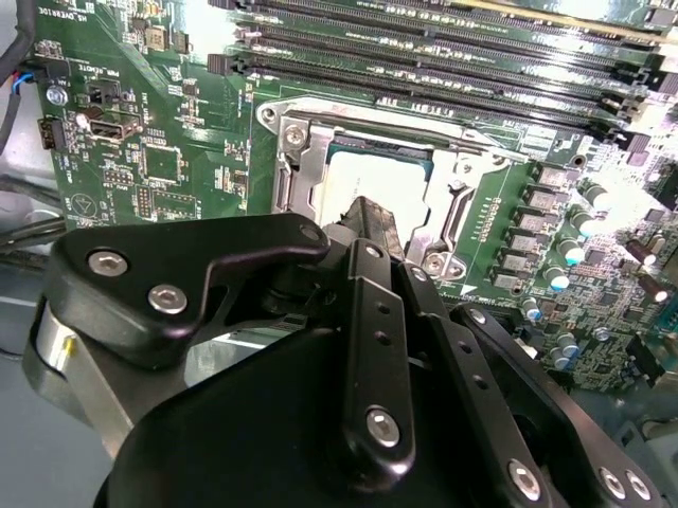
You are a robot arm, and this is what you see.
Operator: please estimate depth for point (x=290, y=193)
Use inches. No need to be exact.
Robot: 7 inches
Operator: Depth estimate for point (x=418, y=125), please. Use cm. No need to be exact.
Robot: 17 centimeters
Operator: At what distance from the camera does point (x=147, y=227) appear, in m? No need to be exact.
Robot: 0.09 meters
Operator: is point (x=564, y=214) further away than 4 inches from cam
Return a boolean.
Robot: true
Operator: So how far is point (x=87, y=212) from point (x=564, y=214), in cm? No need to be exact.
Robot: 22 centimeters
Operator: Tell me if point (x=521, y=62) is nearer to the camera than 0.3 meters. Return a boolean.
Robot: true
